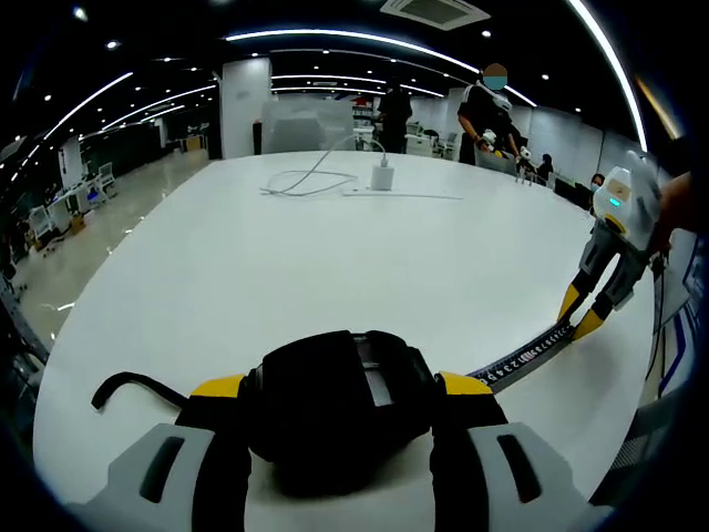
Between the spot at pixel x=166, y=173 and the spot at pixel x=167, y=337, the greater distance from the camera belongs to the spot at pixel x=166, y=173.
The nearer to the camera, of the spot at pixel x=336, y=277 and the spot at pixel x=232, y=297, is the spot at pixel x=232, y=297.
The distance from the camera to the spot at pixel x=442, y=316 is twenty-one centimetres.
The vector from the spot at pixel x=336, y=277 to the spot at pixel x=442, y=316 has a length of eleven centimetres.
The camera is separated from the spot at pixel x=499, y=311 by twenty-one centimetres.
